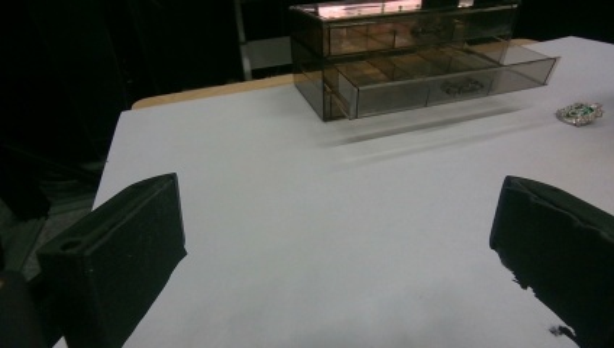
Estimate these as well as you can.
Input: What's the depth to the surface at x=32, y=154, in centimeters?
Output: 114.3
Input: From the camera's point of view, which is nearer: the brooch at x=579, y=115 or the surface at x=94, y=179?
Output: brooch at x=579, y=115
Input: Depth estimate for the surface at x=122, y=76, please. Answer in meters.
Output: 1.250
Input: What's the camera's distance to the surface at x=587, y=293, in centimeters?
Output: 6.4
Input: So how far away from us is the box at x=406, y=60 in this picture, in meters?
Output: 0.352
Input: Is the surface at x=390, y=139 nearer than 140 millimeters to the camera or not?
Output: no
